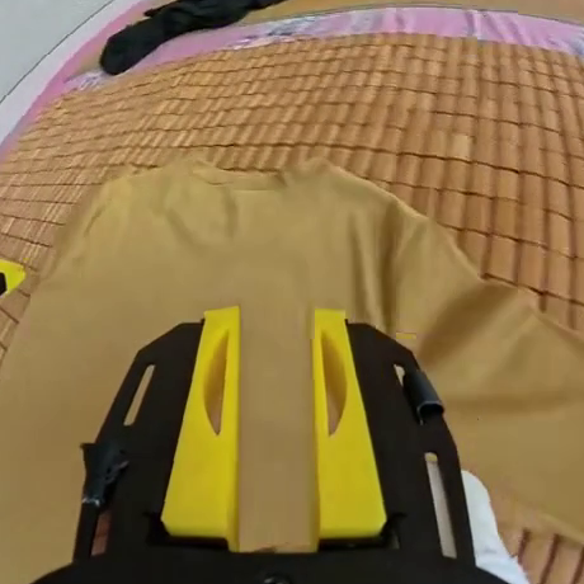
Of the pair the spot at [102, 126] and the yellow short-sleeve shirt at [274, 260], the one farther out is the spot at [102, 126].
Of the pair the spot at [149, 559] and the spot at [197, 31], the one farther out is the spot at [197, 31].
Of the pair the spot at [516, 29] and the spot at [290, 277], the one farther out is the spot at [516, 29].
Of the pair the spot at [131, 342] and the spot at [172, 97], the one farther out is the spot at [172, 97].
